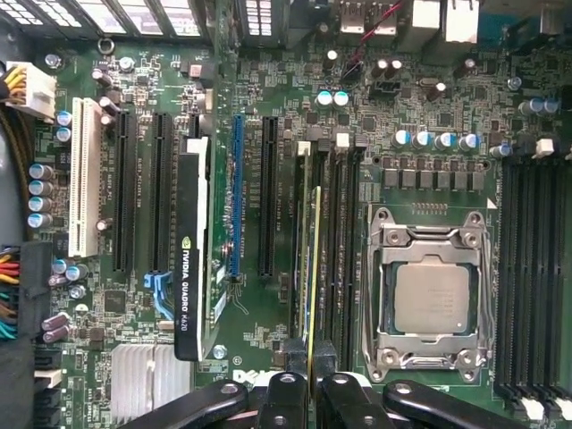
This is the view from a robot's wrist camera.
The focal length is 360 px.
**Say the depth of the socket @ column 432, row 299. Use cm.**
Depth: 20.3 cm.

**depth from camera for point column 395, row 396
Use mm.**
Roughly 105 mm from the viewpoint.

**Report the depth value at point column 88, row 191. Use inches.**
Point column 88, row 191 sits about 7.5 in away.

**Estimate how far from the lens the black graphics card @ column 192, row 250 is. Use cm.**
13.6 cm, roughly.

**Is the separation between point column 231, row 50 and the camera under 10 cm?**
no

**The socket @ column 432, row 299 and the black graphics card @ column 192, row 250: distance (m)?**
0.142 m

